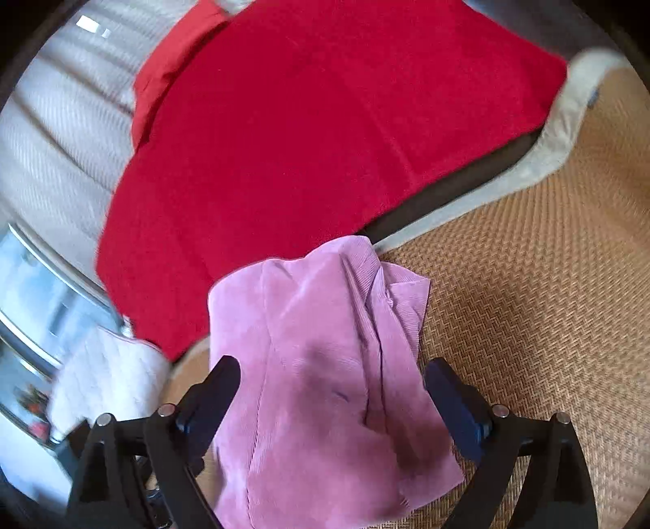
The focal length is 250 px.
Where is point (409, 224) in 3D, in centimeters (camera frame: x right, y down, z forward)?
(11.1, -8.5, 32.5)

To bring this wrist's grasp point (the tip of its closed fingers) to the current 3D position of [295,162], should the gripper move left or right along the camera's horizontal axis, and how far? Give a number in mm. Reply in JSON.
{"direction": "left", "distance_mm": 52}

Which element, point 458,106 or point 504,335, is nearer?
point 504,335

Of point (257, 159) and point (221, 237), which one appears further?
point (221, 237)

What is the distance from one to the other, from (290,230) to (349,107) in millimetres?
218

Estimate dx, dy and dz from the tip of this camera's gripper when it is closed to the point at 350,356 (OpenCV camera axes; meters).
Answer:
(0.016, 0.019, 0.063)

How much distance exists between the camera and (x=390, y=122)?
286 mm

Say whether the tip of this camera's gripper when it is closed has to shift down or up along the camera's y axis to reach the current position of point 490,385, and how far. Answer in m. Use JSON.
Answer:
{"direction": "down", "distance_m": 0.035}

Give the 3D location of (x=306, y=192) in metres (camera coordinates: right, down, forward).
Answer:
(-0.034, -0.144, 0.365)

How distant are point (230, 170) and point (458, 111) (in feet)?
1.271

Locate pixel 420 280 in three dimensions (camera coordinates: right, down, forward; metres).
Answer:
(0.089, -0.006, 0.231)

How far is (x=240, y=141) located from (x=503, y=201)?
41.4 cm

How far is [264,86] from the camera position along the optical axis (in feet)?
1.029

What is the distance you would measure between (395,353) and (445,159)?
26.4 centimetres

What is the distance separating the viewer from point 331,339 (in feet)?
0.660

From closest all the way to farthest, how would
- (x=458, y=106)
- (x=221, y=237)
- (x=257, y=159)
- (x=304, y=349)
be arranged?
(x=304, y=349), (x=458, y=106), (x=257, y=159), (x=221, y=237)

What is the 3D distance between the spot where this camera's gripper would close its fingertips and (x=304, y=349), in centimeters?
7.8

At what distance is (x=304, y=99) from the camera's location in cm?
30.7

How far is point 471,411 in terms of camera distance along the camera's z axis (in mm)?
68

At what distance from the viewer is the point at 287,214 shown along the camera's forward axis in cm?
39.0

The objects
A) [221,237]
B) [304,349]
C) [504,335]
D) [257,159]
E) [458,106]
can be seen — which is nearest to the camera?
[504,335]

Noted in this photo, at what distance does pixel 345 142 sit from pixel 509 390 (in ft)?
1.150

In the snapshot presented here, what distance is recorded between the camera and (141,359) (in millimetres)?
587

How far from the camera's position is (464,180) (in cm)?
28.2

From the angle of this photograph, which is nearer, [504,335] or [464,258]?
[504,335]

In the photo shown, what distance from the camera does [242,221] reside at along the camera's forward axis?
16.72 inches

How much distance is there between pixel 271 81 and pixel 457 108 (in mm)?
296
